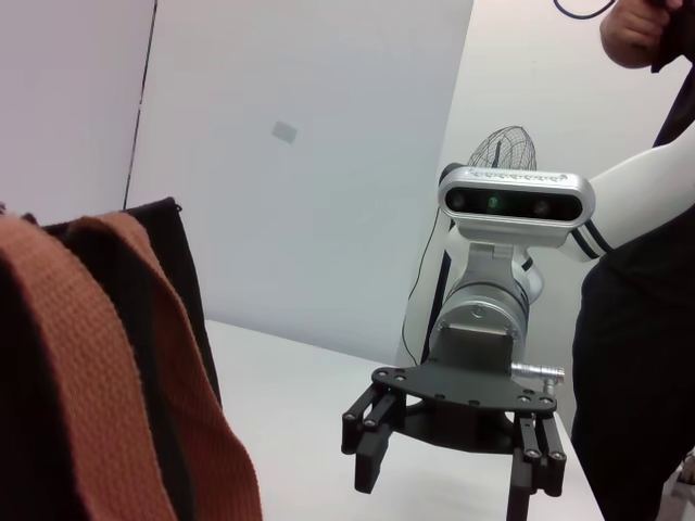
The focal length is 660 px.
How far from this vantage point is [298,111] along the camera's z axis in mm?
860

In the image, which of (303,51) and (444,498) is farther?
(303,51)

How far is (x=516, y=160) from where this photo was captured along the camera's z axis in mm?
2146

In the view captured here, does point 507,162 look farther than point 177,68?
Yes

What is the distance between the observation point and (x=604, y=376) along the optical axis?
3.342 feet

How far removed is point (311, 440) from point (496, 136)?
1.767m

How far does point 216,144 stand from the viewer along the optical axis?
0.880 meters

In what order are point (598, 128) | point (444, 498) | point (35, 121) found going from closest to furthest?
point (444, 498) < point (35, 121) < point (598, 128)

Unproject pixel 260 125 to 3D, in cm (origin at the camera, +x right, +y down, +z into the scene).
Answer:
(-10.5, -18.1, 86.9)

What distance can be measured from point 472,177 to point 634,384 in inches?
25.25

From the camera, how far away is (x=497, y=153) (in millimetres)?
2153

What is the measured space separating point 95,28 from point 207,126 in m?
0.179

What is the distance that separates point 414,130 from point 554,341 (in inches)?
62.52

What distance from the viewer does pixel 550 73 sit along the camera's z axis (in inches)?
82.23

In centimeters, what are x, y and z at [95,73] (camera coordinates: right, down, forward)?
(-28.7, -22.3, 78.2)

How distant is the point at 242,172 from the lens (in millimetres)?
881

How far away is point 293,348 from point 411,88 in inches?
14.18

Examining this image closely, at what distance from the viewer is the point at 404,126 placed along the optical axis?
847 millimetres

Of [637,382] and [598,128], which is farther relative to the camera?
[598,128]

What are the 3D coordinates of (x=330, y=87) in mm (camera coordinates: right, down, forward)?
(-12, -226, 850)

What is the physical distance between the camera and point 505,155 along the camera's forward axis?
2.151m

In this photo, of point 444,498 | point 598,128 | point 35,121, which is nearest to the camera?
point 444,498

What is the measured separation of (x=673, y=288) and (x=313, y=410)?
1.899ft
